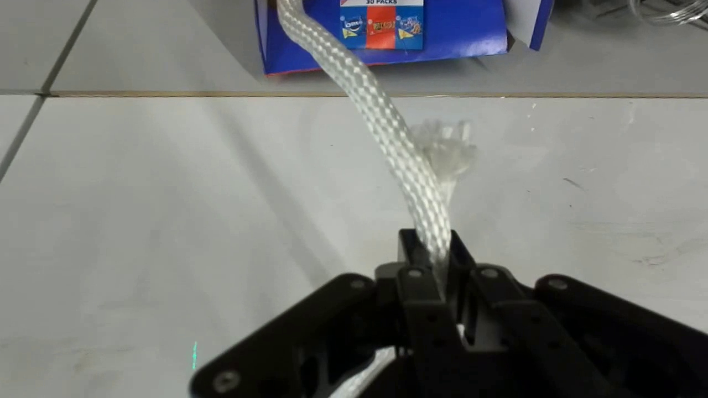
Prompt: Tell me how far into the scene pixel column 351, row 292 sits, measured from the camera. Measure in millimeters. A rough figure will do.
Response: 116

Prompt: Which is farther out, pixel column 102, row 313 or pixel column 62, row 45?
Response: pixel column 62, row 45

Prompt: Guess how far pixel column 96, row 103 is from the lens. Measure in millimeters. A rough figure will do.
Response: 375

